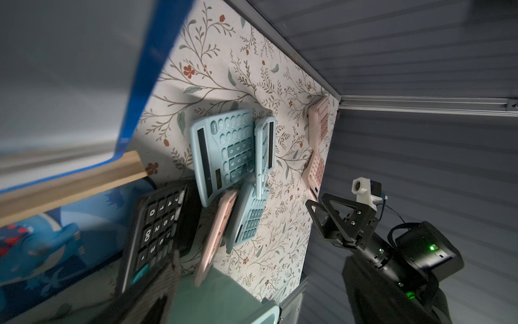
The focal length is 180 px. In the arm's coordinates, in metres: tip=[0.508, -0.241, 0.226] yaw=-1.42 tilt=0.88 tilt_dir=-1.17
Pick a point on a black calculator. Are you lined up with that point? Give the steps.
Black calculator: pixel (162, 227)
Where the gripper would land, going straight down: (155, 191)
Gap right in the picture ≈ 0.006 m
Gap up in the picture ≈ -0.048 m
Picture right, in the arm's axes = (cos(yaw), sin(yaw)) = (cos(-1.42), sin(-1.42)) = (0.150, -0.989)
Picture up, in the arm's axes = (-sin(yaw), cos(yaw)) = (0.989, 0.150)
Move = gap right × picture right + gap up × picture up = 0.006 × (0.150, -0.989) + (-0.048) × (0.989, 0.150) = (-0.047, -0.013) m
Target = tip + move = (0.508, -0.241) + (-0.047, -0.013) = (0.461, -0.254) m
Distance to move = √((-0.047)² + (-0.013)²) = 0.049 m
Lined up (within 0.02 m)? 0.049 ≥ 0.02, so no
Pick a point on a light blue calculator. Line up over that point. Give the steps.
Light blue calculator: pixel (222, 133)
Where the gripper would land, going straight down: (155, 191)
Gap right in the picture ≈ 0.119 m
Gap up in the picture ≈ 0.038 m
Picture right, in the arm's axes = (cos(yaw), sin(yaw)) = (cos(-1.42), sin(-1.42)) = (0.150, -0.989)
Picture up, in the arm's axes = (-sin(yaw), cos(yaw)) = (0.989, 0.150)
Move = gap right × picture right + gap up × picture up = 0.119 × (0.150, -0.989) + 0.038 × (0.989, 0.150) = (0.055, -0.112) m
Target = tip + move = (0.508, -0.241) + (0.055, -0.112) = (0.563, -0.353) m
Distance to move = √(0.055² + (-0.112)²) = 0.125 m
Already lined up (within 0.02 m)? 0.125 ≥ 0.02, so no
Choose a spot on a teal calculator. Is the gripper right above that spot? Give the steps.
Teal calculator: pixel (249, 219)
Where the gripper would land, going straight down: (155, 191)
Gap right in the picture ≈ 0.173 m
Gap up in the picture ≈ -0.132 m
Picture right, in the arm's axes = (cos(yaw), sin(yaw)) = (cos(-1.42), sin(-1.42)) = (0.150, -0.989)
Picture up, in the arm's axes = (-sin(yaw), cos(yaw)) = (0.989, 0.150)
Move = gap right × picture right + gap up × picture up = 0.173 × (0.150, -0.989) + (-0.132) × (0.989, 0.150) = (-0.105, -0.191) m
Target = tip + move = (0.508, -0.241) + (-0.105, -0.191) = (0.403, -0.432) m
Distance to move = √((-0.105)² + (-0.191)²) = 0.218 m
Lined up (within 0.02 m)? 0.218 ≥ 0.02, so no
